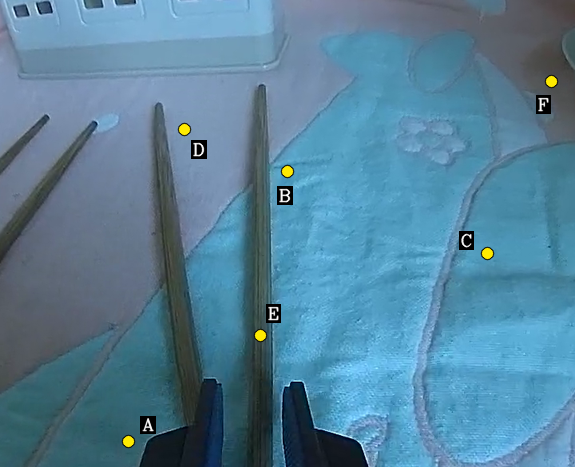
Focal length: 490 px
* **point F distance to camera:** 27.9 cm
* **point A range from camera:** 12.7 cm
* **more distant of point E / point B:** Point B
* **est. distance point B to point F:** 20.0 cm
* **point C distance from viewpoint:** 17.5 cm
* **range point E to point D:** 13.0 cm
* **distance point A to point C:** 14.1 cm
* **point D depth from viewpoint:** 24.0 cm
